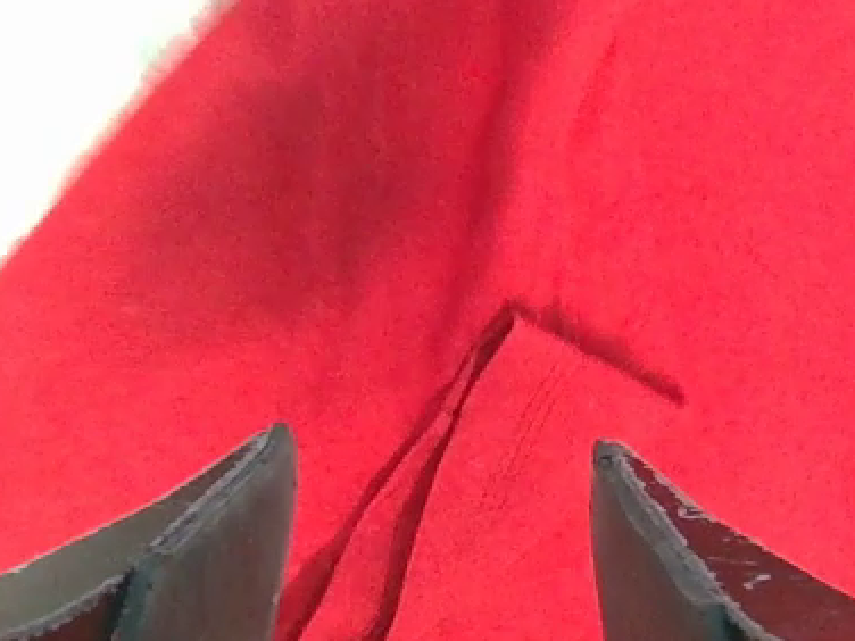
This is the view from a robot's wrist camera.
Horizontally, the t-shirt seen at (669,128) is offset from the gripper to the right.
For the fingertips to be even with the t-shirt, the arm must advance 5.3 in.
